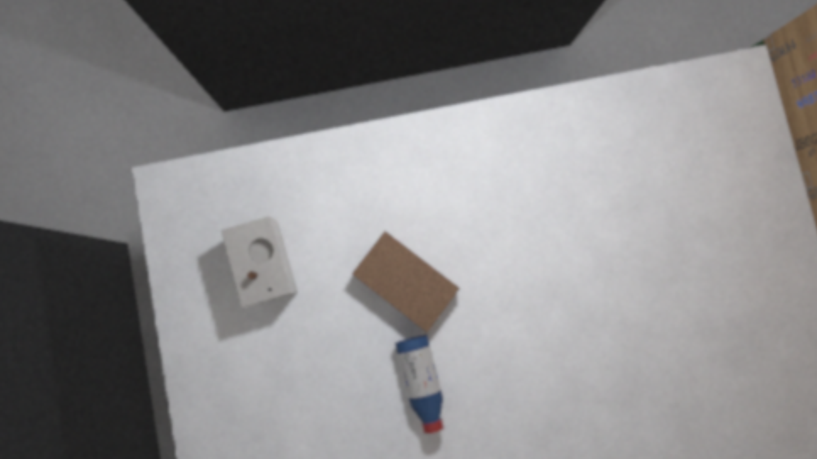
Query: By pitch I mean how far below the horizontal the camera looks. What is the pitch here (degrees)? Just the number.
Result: 84
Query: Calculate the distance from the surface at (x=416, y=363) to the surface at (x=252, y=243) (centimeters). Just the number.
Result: 28
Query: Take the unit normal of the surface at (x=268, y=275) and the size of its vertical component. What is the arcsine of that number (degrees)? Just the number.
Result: 90
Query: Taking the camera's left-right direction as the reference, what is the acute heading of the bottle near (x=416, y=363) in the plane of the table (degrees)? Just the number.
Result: 76
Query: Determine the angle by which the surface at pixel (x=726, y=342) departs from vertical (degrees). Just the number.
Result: 90
